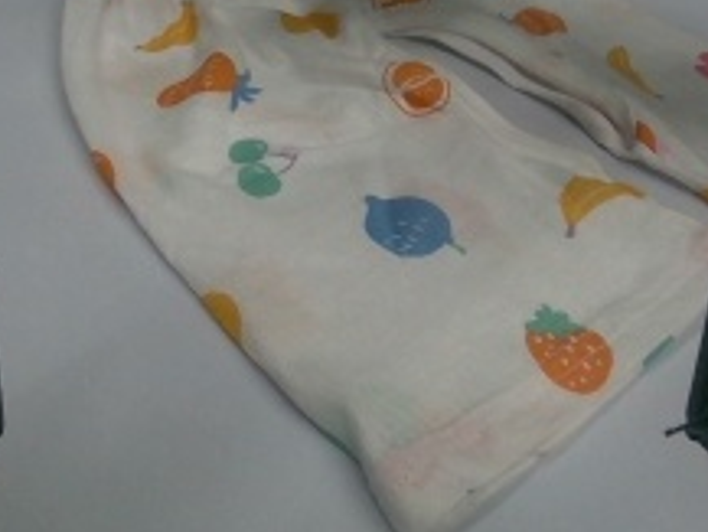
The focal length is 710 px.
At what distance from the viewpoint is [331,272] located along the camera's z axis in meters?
0.20

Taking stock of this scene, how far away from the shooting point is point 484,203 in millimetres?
241

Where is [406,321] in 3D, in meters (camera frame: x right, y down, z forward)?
(0.014, 0.015, 0.196)

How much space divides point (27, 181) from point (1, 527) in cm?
11.0

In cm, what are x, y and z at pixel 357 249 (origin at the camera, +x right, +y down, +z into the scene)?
(0.0, -0.5, 21.3)

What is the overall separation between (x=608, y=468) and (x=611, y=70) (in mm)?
220

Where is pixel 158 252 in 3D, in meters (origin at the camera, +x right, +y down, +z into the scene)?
(-0.056, -0.004, 0.196)

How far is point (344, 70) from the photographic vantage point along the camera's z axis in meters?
0.28

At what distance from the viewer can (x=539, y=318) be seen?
0.685ft

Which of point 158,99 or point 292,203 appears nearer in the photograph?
point 292,203

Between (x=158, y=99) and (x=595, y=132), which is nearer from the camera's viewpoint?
(x=158, y=99)

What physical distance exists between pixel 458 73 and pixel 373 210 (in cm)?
11.3

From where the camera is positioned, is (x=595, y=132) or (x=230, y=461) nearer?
(x=230, y=461)

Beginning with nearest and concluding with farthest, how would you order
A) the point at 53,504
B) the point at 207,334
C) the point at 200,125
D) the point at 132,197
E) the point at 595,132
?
1. the point at 53,504
2. the point at 207,334
3. the point at 132,197
4. the point at 200,125
5. the point at 595,132

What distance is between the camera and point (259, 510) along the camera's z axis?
150 mm

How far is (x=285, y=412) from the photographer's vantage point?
0.553ft

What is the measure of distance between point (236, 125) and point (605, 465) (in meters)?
0.15

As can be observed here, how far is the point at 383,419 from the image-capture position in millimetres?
168

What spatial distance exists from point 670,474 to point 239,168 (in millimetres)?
148

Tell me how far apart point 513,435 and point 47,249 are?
0.430ft

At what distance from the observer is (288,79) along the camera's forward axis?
0.27 meters

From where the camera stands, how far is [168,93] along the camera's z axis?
9.92 inches

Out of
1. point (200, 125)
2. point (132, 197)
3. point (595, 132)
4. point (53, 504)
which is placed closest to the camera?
point (53, 504)
